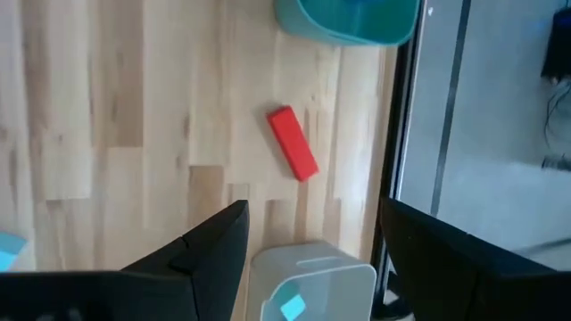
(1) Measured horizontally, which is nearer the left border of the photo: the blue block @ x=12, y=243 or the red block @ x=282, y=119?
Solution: the blue block
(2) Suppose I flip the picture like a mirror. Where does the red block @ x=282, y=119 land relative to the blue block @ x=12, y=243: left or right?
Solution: left
